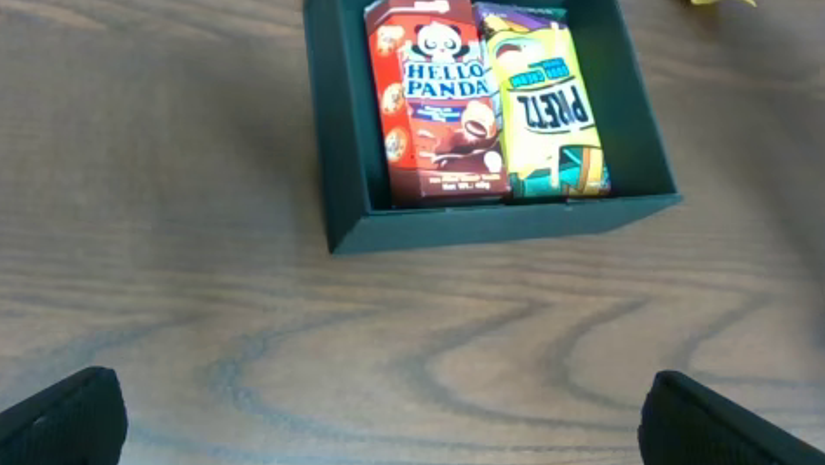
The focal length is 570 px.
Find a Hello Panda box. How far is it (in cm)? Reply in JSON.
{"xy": [434, 82], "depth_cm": 35.5}
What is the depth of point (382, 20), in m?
0.371
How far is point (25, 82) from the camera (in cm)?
33.6
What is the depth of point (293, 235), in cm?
34.9
